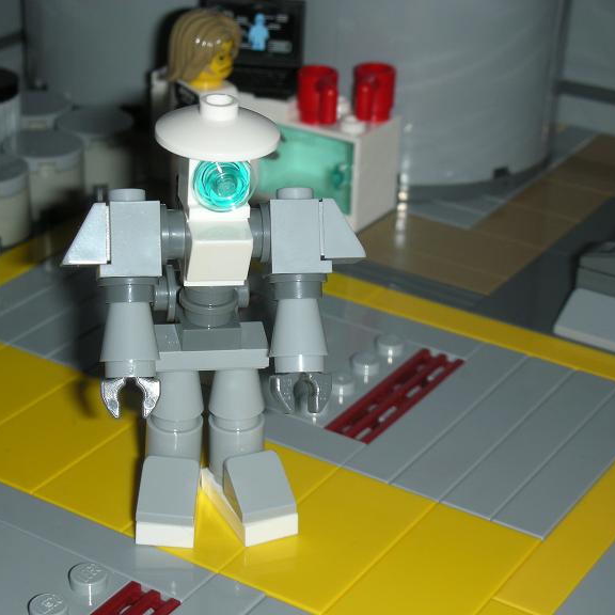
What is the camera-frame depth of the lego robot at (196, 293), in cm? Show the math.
Opposite edges: (176, 109), (287, 537)
Actual span across the line of sight: about 5.9 cm
Apparent span = sqrt((287 - 176)^2 + (537 - 109)^2) = 442 px
Focal length: about 1730 px
Depth = focal length * actual span / apparent span = 1730 * 5.9 / 442 = 23.1 cm
